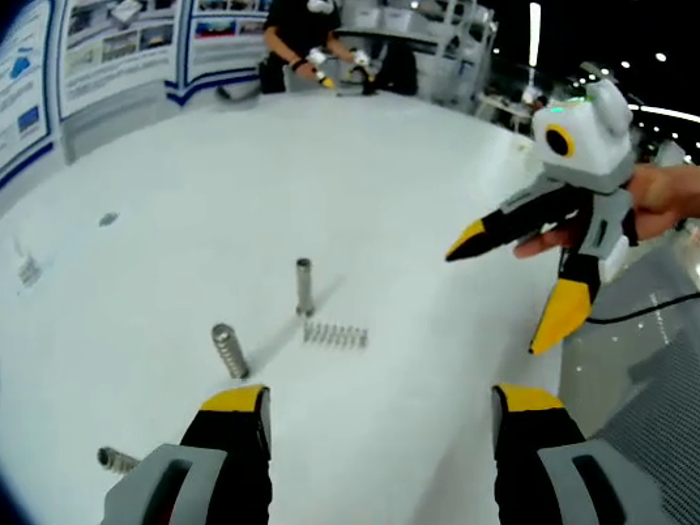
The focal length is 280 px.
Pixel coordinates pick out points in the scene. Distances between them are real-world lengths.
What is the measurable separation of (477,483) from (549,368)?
0.450ft

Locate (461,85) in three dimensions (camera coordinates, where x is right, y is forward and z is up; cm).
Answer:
(122.7, 251.1, 203.6)

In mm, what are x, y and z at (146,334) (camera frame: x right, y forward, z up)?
(-183, 193, -64)

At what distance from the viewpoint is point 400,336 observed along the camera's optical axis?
22.8 centimetres

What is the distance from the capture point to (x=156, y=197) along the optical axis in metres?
0.349

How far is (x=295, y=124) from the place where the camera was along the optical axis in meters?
0.662

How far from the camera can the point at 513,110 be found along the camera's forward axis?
3966 millimetres

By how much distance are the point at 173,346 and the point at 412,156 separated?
1.834 feet

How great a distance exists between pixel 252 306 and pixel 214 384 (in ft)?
0.262

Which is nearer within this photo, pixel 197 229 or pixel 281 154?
pixel 197 229

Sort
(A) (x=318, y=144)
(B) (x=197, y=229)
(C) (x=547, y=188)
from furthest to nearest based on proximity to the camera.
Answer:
(A) (x=318, y=144), (B) (x=197, y=229), (C) (x=547, y=188)

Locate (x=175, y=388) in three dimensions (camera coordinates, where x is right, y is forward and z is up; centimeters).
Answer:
(-13.6, 16.6, -9.5)

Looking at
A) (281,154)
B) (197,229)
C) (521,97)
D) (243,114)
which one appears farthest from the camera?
(521,97)

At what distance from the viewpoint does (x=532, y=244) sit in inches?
8.38

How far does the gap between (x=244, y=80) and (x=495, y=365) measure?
258.9cm

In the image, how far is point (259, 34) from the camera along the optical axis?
65.75 inches

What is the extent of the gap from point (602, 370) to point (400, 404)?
21.9cm

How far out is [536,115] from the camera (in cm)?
15.2

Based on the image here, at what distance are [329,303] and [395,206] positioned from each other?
0.200 metres

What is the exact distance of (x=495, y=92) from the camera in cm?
405.3

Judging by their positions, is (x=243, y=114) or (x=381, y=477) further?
(x=243, y=114)

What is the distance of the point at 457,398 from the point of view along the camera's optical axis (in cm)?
18.5
